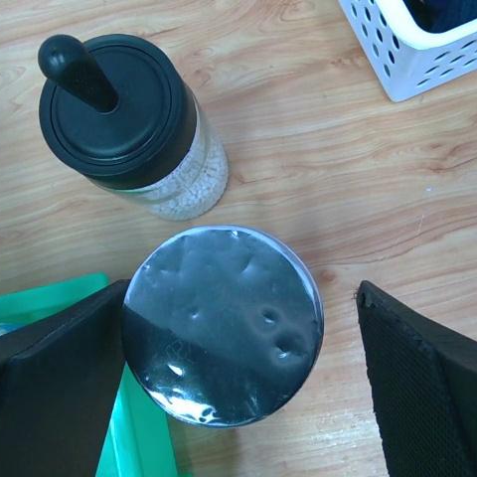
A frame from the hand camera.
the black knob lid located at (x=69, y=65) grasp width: 15 millimetres.
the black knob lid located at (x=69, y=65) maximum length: 33 millimetres.
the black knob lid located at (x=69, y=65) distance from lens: 137 millimetres.
